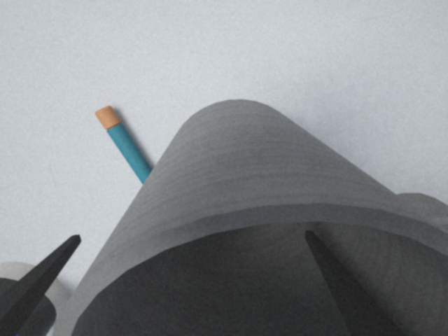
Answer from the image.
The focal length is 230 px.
Operator: Next, the distance between the pen at column 124, row 142 and point column 46, row 195. In m, please.
Robot: 0.076 m
Operator: Which is farther out, the pen at column 124, row 142 or point column 46, row 195?
Robot: point column 46, row 195
Operator: Give me the depth of the mug at column 262, row 261. In m, please.
Robot: 0.132 m
Operator: Depth of point column 441, row 97 from the viewer? In m, please.
Robot: 0.136 m
Operator: Find the distance between point column 5, row 153 and the camera. In m, please.
Robot: 0.144 m
